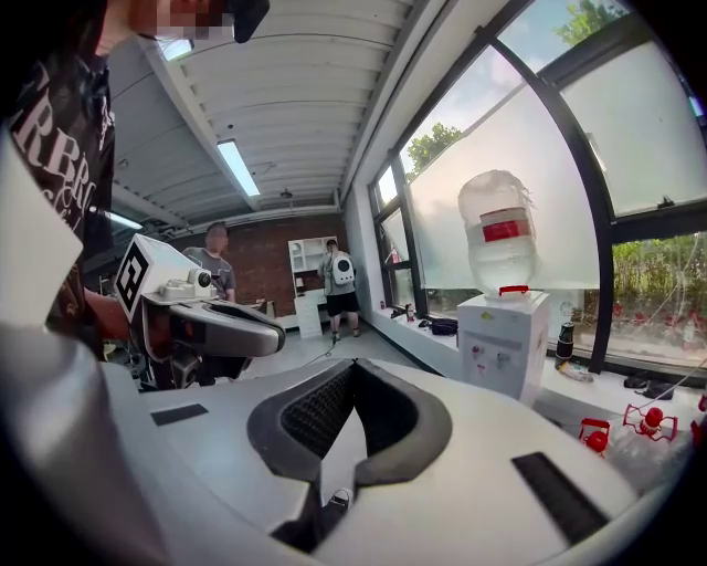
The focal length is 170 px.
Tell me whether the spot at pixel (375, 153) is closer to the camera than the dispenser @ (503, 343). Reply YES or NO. NO
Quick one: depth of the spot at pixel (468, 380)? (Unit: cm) Approx. 60.5 centimeters
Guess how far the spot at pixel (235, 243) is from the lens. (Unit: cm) Approx. 321.5 centimeters
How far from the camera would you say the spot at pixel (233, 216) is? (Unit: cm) Approx. 300.0 centimeters
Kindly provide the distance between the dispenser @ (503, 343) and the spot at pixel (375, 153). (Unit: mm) Approx. 2449 millimeters
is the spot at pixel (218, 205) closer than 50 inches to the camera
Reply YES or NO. NO
